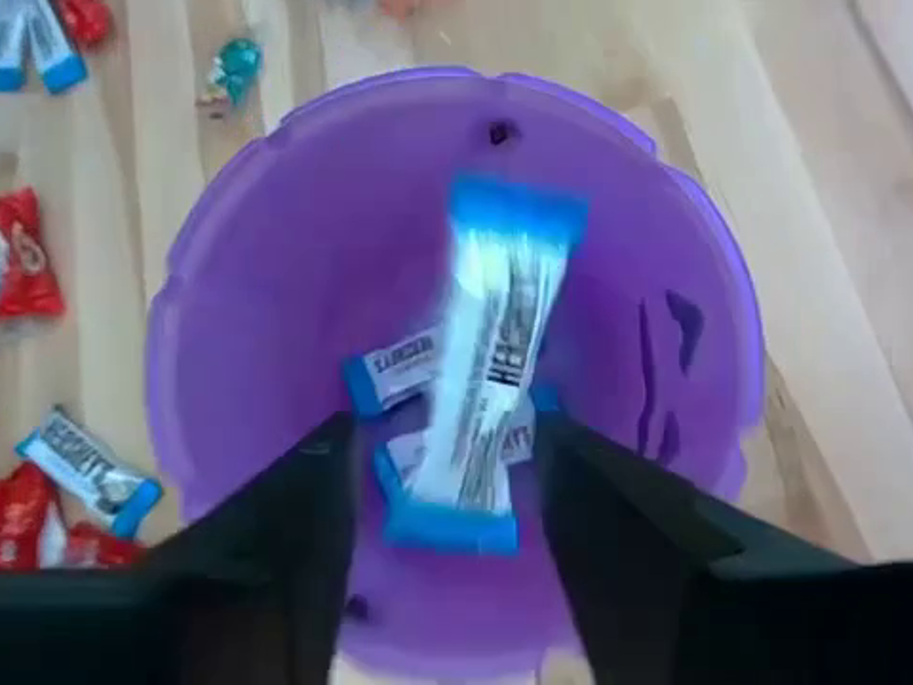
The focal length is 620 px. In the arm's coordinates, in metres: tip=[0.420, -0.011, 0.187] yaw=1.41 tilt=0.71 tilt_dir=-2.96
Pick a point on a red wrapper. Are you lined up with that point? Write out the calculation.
Red wrapper: at (31, 295)
Where the gripper would land if it went straight down: (539, 494)
Offset right in the image ~ -0.286 m
Offset up in the image ~ 0.117 m
Image right, in the arm's axes = (cos(yaw), sin(yaw)) = (cos(1.41), sin(1.41)) = (0.160, 0.987)
Image up, in the arm's axes = (-sin(yaw), cos(yaw)) = (-0.987, 0.160)
Move = offset right * image right + offset up * image up = -0.286 * (0.160, 0.987) + 0.117 * (-0.987, 0.160) = (-0.161, -0.264) m
Target = tip + move = (0.420, -0.011) + (-0.161, -0.264) = (0.259, -0.275) m
Length of the move = sqrt((-0.161)**2 + (-0.264)**2) = 0.309 m
Lined up (within 0.02 m)? 0.309 >= 0.02, so no
